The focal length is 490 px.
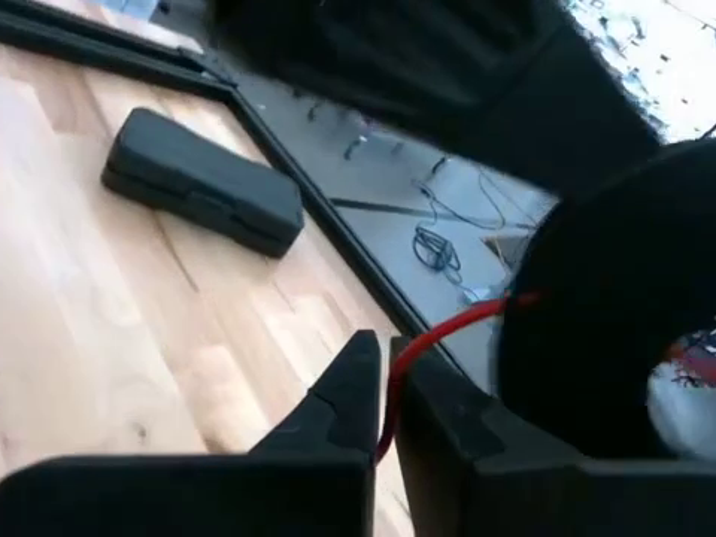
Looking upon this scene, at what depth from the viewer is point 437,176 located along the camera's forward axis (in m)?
3.809

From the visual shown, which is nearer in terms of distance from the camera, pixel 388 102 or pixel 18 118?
pixel 388 102

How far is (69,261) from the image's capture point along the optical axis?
0.941ft

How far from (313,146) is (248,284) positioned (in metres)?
2.533

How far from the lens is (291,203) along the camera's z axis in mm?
421

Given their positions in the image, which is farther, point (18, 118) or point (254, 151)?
point (254, 151)

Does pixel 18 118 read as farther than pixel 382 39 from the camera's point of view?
Yes

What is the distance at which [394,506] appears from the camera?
0.983 ft

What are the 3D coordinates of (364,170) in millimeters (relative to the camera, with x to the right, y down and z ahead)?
(38, -601, 2985)

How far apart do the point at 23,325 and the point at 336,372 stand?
0.758 feet

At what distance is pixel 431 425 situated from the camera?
0.240 ft

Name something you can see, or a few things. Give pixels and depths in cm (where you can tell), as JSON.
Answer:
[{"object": "thin dark red cord", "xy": [448, 331]}, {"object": "round black reel", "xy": [636, 299], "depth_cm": 9.3}]

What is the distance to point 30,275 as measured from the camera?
26.4cm

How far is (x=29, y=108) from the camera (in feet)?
1.207

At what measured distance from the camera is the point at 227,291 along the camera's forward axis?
0.350 meters

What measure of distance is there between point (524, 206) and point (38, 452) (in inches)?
175.53

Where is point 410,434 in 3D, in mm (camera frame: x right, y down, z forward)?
(9, 29, 84)

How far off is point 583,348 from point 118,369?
238 millimetres
